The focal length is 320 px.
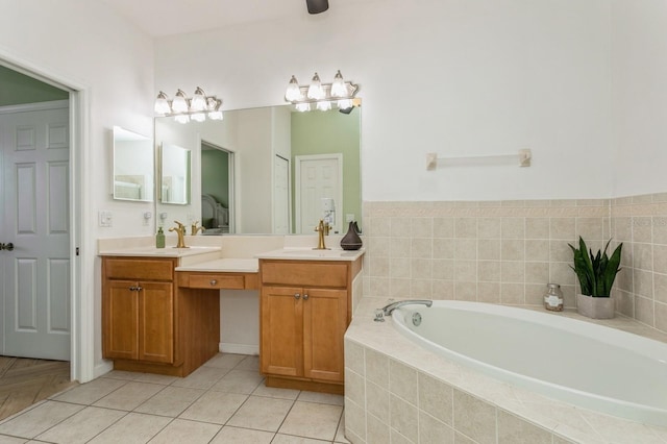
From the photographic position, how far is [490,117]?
2.24 m

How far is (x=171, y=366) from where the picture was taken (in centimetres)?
225

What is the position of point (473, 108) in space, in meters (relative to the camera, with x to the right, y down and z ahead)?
(0.98, -0.79, 2.26)

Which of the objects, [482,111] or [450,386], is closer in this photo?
[450,386]

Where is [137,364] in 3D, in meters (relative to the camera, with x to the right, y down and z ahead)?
(-1.42, 1.03, 2.33)

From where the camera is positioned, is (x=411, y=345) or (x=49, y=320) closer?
(x=411, y=345)

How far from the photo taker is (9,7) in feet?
5.86

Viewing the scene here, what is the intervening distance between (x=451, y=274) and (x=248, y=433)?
5.21ft

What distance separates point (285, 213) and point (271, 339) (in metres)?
0.97

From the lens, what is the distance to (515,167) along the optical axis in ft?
7.20

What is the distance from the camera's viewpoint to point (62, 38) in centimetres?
207

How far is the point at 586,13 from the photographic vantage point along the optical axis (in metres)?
2.09

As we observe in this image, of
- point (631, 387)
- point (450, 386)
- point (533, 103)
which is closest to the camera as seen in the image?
point (450, 386)

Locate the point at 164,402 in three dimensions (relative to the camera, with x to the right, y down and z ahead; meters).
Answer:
(-1.01, 1.08, 1.93)

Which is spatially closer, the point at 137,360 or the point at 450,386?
the point at 450,386

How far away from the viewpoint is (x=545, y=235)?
7.05 ft

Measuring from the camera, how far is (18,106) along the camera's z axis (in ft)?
8.62

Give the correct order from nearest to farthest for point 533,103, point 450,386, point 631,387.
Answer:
point 450,386
point 631,387
point 533,103

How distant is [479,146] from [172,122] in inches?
99.1

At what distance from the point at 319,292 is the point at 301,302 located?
134mm

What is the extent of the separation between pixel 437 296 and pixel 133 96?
2856 mm

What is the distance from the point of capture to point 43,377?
7.33 feet

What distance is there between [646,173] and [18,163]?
14.3 ft
